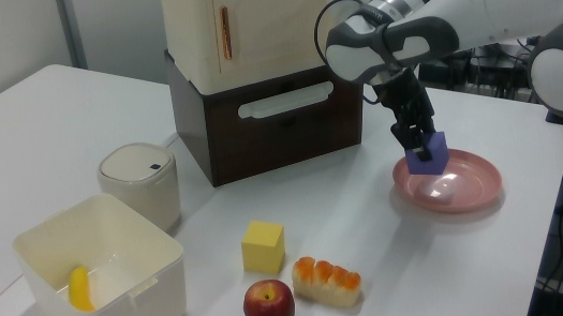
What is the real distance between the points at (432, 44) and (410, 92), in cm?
29.4
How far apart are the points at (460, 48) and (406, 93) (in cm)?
29.2
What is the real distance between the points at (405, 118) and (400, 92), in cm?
4.9
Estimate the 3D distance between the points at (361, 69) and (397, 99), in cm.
18.9
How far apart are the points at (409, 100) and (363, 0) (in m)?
0.204
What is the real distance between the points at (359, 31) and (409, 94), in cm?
21.9
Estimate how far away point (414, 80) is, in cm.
115.0
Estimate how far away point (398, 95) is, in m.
1.146
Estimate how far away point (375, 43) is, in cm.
93.3
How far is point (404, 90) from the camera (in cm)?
114.2
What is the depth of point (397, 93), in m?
1.144
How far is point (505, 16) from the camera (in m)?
0.772
